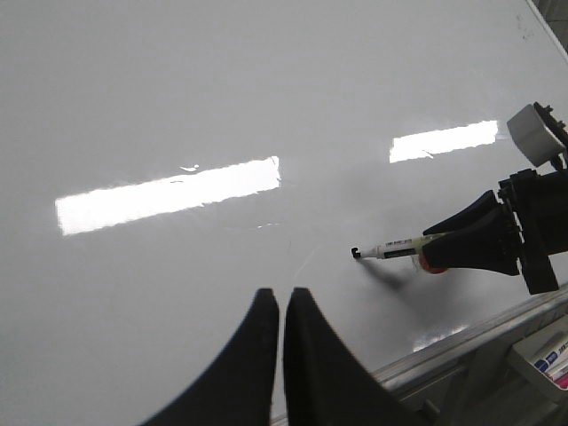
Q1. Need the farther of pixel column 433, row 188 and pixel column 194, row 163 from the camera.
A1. The farther one is pixel column 433, row 188.

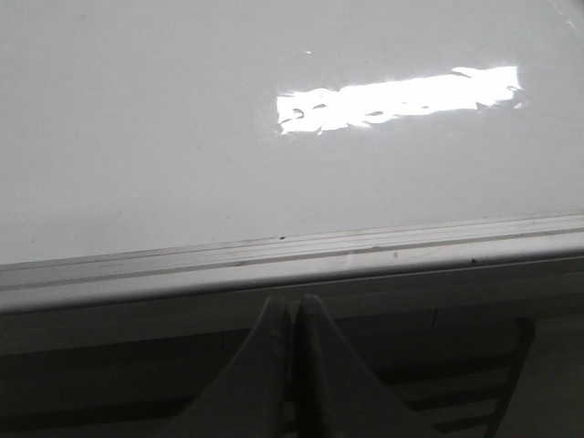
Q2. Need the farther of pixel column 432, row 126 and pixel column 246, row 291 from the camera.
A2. The farther one is pixel column 432, row 126.

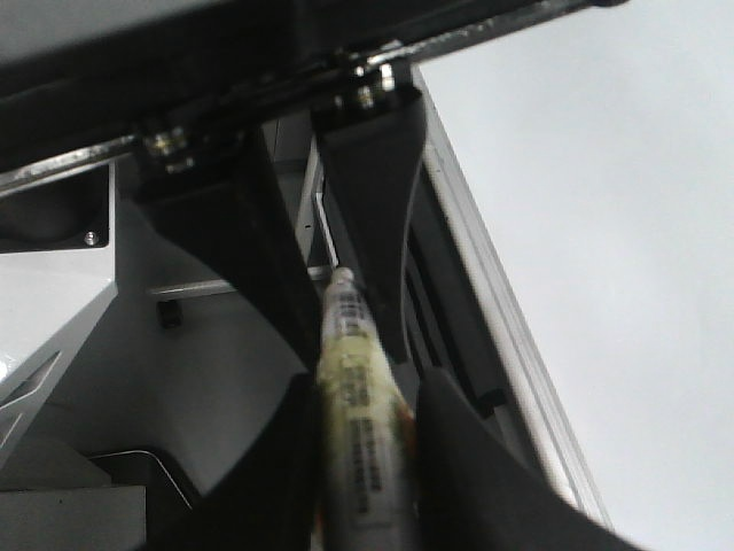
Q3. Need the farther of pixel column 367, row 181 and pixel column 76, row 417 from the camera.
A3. The farther one is pixel column 76, row 417.

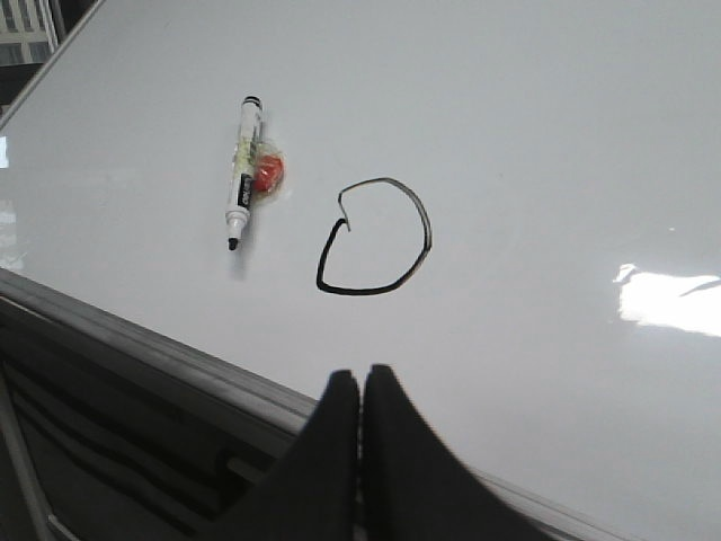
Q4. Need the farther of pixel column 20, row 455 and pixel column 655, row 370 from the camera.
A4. The farther one is pixel column 20, row 455.

